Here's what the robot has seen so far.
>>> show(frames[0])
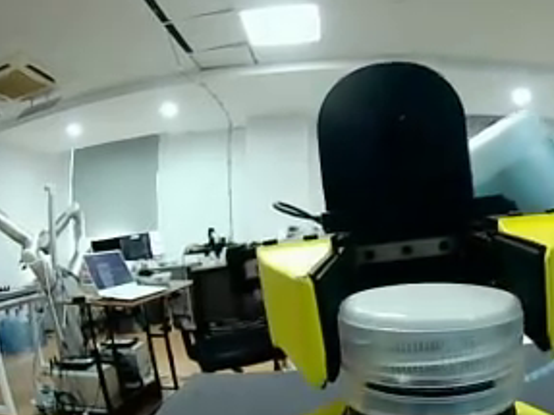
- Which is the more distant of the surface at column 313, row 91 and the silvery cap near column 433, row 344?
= surface at column 313, row 91
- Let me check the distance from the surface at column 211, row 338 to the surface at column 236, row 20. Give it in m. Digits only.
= 2.23
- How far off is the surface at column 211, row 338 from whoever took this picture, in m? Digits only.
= 2.33
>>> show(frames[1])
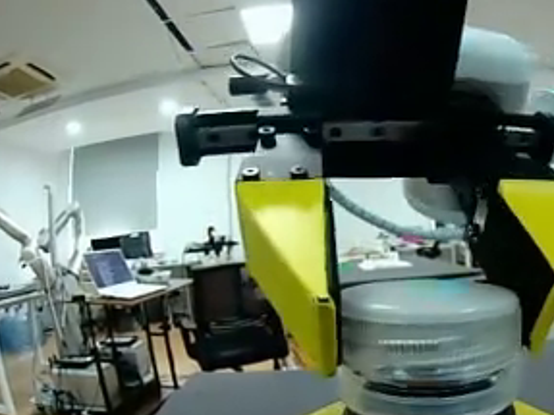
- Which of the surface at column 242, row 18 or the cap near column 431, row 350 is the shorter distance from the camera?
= cap near column 431, row 350
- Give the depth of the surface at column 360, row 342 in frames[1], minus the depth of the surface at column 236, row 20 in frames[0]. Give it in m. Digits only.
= -2.84
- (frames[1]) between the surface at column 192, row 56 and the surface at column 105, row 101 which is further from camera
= surface at column 105, row 101
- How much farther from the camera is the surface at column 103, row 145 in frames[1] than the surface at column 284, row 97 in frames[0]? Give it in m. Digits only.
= 1.45
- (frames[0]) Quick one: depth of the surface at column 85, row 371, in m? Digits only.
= 2.46
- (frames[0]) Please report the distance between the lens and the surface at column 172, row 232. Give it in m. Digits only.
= 5.23
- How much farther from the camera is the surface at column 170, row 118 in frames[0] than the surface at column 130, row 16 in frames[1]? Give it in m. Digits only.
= 2.25
